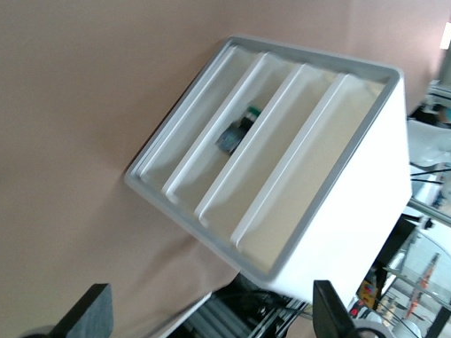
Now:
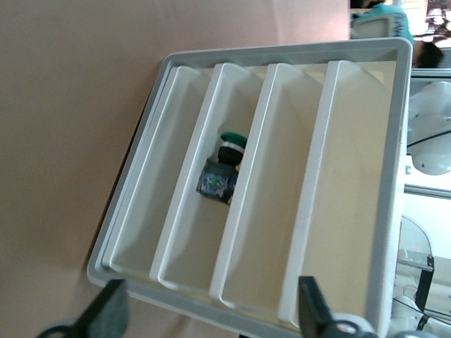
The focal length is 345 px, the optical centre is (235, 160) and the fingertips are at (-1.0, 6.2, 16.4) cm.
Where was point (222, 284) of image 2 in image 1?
[205, 208]
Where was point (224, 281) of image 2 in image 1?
[207, 207]
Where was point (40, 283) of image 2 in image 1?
[94, 169]
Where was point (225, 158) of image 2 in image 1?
[244, 125]
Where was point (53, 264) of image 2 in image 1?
[105, 161]
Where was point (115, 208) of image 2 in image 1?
[156, 138]
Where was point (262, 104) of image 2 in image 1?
[280, 92]
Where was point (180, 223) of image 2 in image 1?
[195, 161]
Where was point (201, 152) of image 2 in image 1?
[228, 115]
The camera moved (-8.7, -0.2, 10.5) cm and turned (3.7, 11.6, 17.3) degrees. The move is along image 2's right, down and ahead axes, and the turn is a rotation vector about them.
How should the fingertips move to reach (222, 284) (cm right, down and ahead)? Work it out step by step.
In image 1: (205, 208)
Lens distortion: small
Corrected for the turn = (205, 208) rotated by (-3.7, -11.6, -17.3) degrees = (153, 251)
Parallax in x = 153 − 222 = -69 px
Pixels from centre = 153 − 235 = -82 px
Depth = (focal length × move right − pixels from centre × move ahead) / parallax = (345 × (-8.7) − (-82) × 10.5) / (-69) = (-3001.5 − (-861)) / (-69) = -2140.5 / (-69) = 31.0 cm
Right of the camera = (x − centre x) × depth / focal length = (222 − 235) × 31.0 / 345 = -1.2 cm
Down from the camera = (y − centre y) × depth / focal length = (284 − 160) × 31.0 / 345 = 11.1 cm
From the fingertips = (right, down, depth) − fingertips = (-1.2, 11.1, 31.0) − (-1.0, 6.2, 16.4) = (-0.2, 4.9, 14.6) cm
Would the fingertips close on that exact spot? no
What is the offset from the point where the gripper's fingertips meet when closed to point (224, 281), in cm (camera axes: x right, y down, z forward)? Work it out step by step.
In image 1: (207, 207)
Lens distortion: small
Corrected for the turn = (207, 207) rotated by (-3.7, -11.6, -17.3) degrees = (155, 249)
Parallax in x = 155 − 224 = -69 px
Pixels from centre = 155 − 235 = -80 px
Depth = (focal length × move right − pixels from centre × move ahead) / parallax = (345 × (-8.7) − (-80) × 10.5) / (-69) = (-3001.5 − (-840)) / (-69) = -2161.5 / (-69) = 31.3 cm
Right of the camera = (x − centre x) × depth / focal length = (224 − 235) × 31.3 / 345 = -1.0 cm
Down from the camera = (y − centre y) × depth / focal length = (281 − 160) × 31.3 / 345 = 11.0 cm
From the fingertips = (right, down, depth) − fingertips = (-1.0, 11.0, 31.3) − (-1.0, 6.2, 16.4) = (0.0, 4.8, 14.9) cm
Would the fingertips close on that exact spot? no
